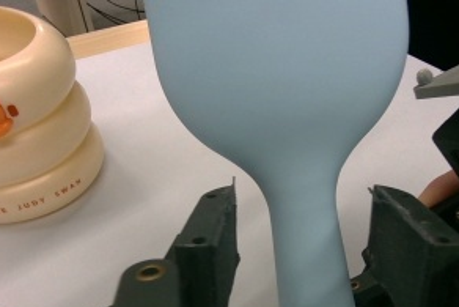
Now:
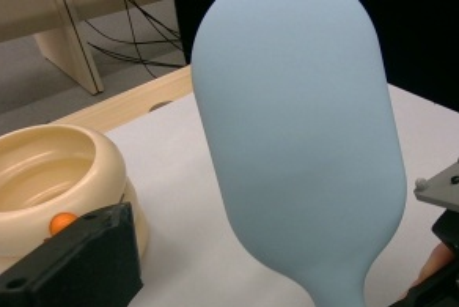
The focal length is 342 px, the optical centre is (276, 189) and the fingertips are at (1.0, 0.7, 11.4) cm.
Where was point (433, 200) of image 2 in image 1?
[440, 89]
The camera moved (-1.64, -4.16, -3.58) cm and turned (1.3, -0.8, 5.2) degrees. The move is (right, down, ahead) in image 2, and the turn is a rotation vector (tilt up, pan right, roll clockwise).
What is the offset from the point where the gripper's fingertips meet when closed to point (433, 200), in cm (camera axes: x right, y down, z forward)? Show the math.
Same point in image 1: (440, 89)
Lens distortion: small
With the camera's turn undone = (440, 89) rotated by (-1.3, 0.8, -5.2) degrees = (435, 82)
Parallax in y = 82 - 200 = -118 px
Pixels from centre = 82 - 189 = -107 px
Depth = (focal length * move down - pixels from centre * move ahead) / parallax = (342 * (-4.16) - (-107) * (-3.58)) / (-118) = (-1422.72 - 383.06) / (-118) = -1805.78 / (-118) = 15.3 cm
Right of the camera = (x - centre x) * depth / focal length = (433 - 276) * 15.3 / 342 = 7.0 cm
Down from the camera = (y - centre y) * depth / focal length = (200 - 189) * 15.3 / 342 = 0.5 cm
From the fingertips = (right, down, depth) - fingertips = (7.0, 0.5, 15.3) - (1.0, 0.7, 11.4) = (6.0, -0.2, 3.9) cm
Would closing now pinch that exact spot? no
